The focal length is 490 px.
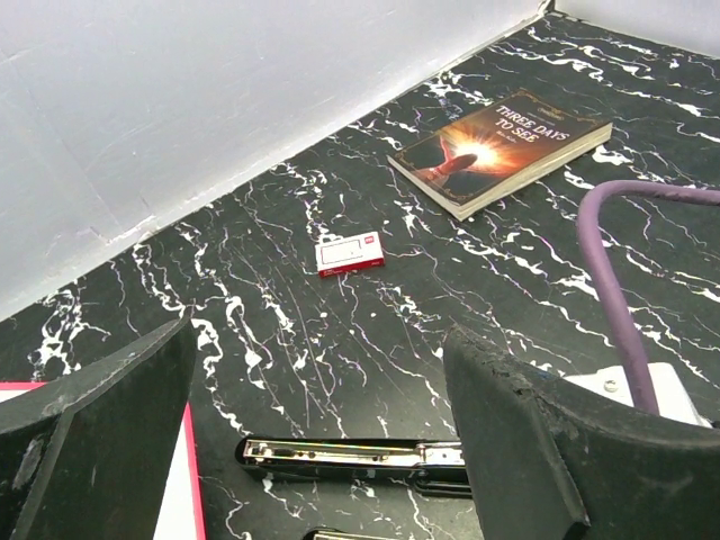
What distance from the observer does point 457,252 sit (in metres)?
0.501

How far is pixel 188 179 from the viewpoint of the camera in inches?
24.47

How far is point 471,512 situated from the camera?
34.3cm

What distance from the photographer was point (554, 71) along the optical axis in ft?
2.258

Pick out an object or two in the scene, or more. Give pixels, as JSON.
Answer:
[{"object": "purple cable", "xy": [613, 293]}]

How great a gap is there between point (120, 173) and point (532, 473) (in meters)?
0.596

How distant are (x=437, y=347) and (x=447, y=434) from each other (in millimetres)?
79

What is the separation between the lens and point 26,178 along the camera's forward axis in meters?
0.508

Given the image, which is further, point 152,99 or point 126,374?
point 152,99

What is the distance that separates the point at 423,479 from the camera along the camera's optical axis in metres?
0.349

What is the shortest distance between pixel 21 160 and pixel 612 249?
2.001ft

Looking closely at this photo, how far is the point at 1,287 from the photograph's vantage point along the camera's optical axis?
553 mm

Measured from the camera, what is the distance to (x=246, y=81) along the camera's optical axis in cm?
59.6

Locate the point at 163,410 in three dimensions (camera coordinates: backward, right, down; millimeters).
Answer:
(-120, -50, 36)

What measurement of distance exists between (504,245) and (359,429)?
23.4 centimetres

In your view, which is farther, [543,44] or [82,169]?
[543,44]

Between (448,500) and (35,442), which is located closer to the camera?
(35,442)

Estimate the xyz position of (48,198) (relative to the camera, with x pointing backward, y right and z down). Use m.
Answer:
(-0.533, -0.359, -0.083)
